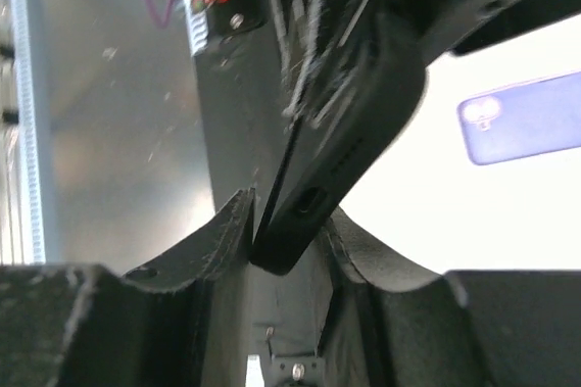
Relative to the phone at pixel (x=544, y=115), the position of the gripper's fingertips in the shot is lower.
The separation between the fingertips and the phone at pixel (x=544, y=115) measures 34.5 centimeters.
